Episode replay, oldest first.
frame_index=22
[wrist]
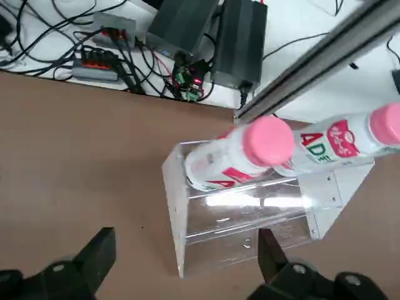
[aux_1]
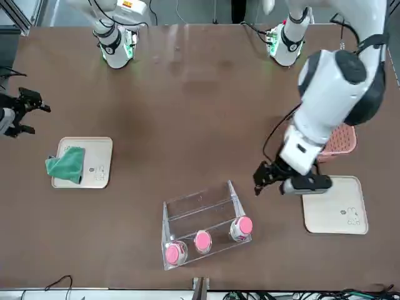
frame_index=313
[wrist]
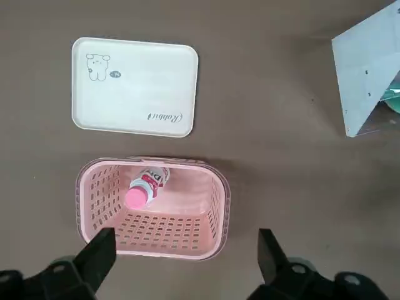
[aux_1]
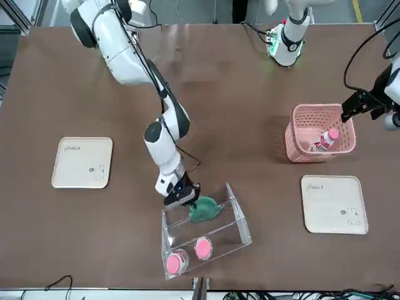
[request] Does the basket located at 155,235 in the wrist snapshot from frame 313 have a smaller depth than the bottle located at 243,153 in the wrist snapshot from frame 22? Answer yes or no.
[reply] no
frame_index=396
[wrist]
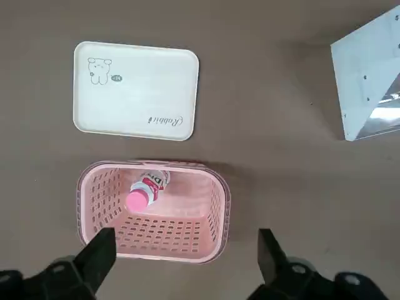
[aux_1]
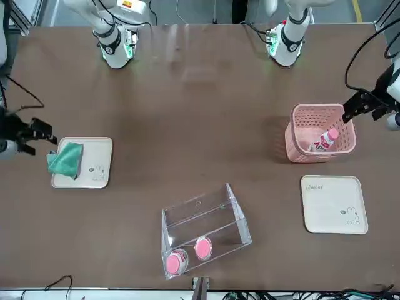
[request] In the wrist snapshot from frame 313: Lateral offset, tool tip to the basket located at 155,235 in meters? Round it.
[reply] left 0.10
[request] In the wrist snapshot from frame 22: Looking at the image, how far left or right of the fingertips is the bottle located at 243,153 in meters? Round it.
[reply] right 0.05
